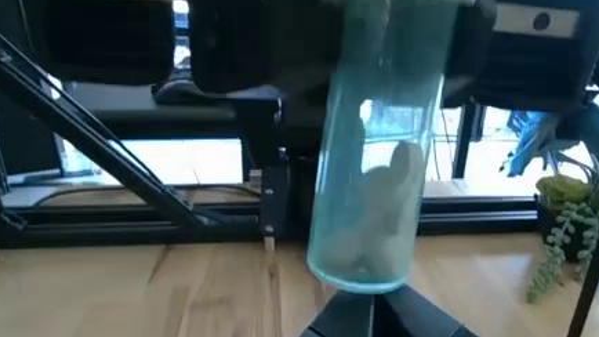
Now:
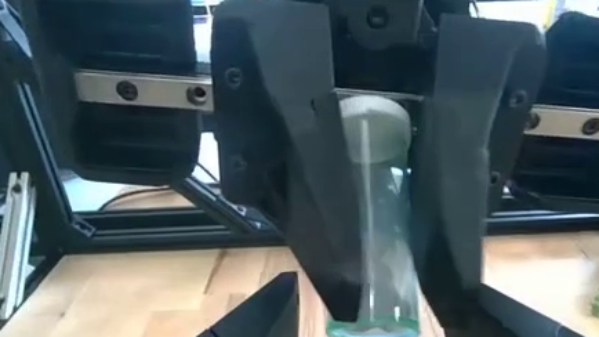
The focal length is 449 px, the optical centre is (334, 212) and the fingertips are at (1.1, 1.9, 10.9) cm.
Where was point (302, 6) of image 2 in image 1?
out of view
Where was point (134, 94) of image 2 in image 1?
out of view
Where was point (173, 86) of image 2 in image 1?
out of view
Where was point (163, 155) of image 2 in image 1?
[137, 58]
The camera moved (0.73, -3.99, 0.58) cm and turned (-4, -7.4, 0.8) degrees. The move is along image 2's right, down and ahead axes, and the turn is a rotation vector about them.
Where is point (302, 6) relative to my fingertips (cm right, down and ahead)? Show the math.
Match in image 1: out of view, so can't triangulate
Depth by eye ≈ 10.9 cm
Right of the camera = (x - centre x) * depth / focal length = (302 - 334) * 10.9 / 449 = -0.8 cm
Down from the camera = (y - centre y) * depth / focal length = (6 - 212) * 10.9 / 449 = -5.0 cm
From the fingertips = (right, down, depth) - fingertips = (-0.8, -5.0, 10.9) - (1.1, 1.9, 10.9) = (-1.9, -6.9, 0.0) cm
Between the fingers? no
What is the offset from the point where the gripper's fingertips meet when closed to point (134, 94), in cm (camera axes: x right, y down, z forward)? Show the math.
Match in image 1: out of view, so can't triangulate
Depth by eye ≈ 12.9 cm
Right of the camera = (x - centre x) * depth / focal length = (134 - 334) * 12.9 / 449 = -5.7 cm
Down from the camera = (y - centre y) * depth / focal length = (94 - 212) * 12.9 / 449 = -3.4 cm
From the fingertips = (right, down, depth) - fingertips = (-5.7, -3.4, 12.9) - (1.1, 1.9, 10.9) = (-6.8, -5.3, 2.0) cm
Between the fingers? no
